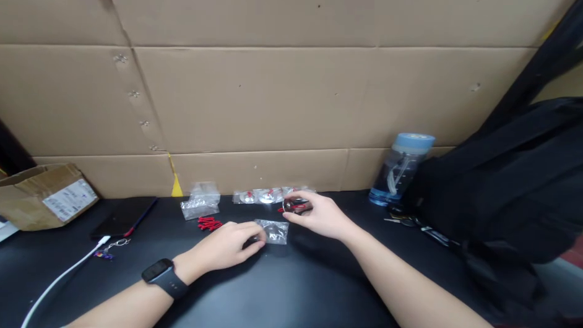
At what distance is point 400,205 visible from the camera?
539 mm

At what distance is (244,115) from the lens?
1.469 feet

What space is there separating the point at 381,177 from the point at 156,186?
61.3 cm

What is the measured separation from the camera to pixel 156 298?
0.681 feet

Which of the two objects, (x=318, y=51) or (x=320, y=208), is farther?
(x=318, y=51)

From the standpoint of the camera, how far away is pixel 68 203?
373 millimetres

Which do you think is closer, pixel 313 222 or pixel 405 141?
pixel 313 222

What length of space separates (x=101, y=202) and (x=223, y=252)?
47.5 centimetres

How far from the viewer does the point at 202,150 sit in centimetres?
47.1

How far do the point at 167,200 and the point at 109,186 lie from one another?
161mm

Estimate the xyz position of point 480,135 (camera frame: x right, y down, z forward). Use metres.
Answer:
(0.430, -0.083, 0.523)

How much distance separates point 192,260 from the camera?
25.7 cm

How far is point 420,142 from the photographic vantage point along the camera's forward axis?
47.3cm

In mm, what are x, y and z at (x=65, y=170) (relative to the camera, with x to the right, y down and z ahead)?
(-532, 18, 386)

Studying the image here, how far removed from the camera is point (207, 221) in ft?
1.371

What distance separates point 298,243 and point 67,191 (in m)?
0.550

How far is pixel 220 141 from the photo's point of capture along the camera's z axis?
46.9cm

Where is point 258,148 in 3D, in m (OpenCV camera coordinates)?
(-0.088, -0.054, 0.501)

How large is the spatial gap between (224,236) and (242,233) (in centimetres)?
3.2

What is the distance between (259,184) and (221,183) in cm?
10.9

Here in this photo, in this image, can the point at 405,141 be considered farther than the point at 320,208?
Yes
